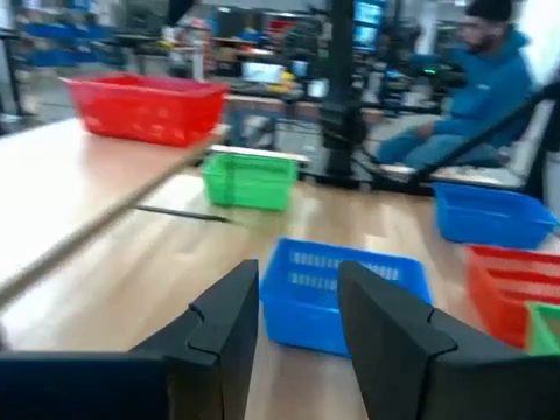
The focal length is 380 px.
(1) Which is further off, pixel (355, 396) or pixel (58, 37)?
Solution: Pixel (58, 37).
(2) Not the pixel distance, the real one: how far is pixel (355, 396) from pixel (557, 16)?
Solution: Roughly 334cm.
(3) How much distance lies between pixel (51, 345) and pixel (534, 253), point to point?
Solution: Roughly 52cm.
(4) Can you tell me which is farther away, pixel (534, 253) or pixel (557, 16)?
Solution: Pixel (557, 16).
